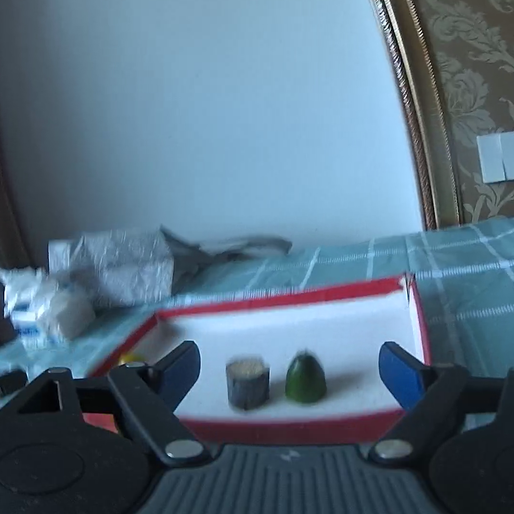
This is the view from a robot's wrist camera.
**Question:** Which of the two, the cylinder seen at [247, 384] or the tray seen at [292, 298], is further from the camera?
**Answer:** The tray lies farther out.

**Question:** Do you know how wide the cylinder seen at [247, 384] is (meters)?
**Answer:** Something like 0.033 m.

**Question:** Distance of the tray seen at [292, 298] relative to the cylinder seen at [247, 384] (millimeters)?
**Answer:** roughly 146 mm

